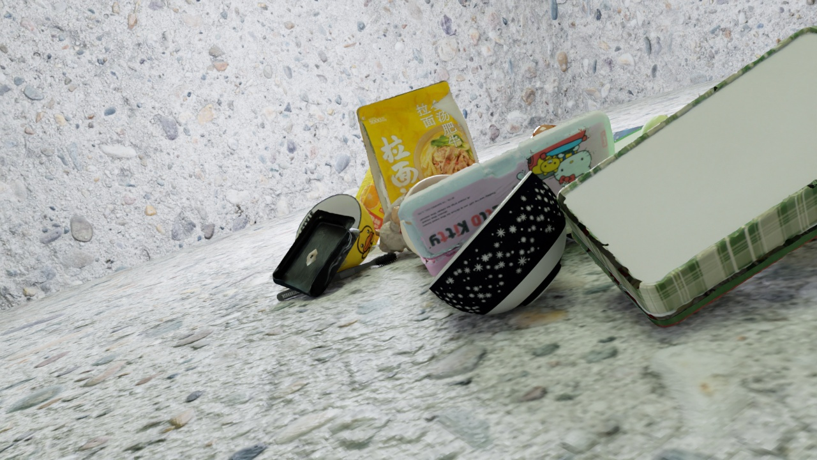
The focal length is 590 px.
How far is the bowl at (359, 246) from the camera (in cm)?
82.5
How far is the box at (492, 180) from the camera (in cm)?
55.1
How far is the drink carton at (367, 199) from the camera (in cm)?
98.5
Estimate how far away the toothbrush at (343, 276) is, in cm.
77.4
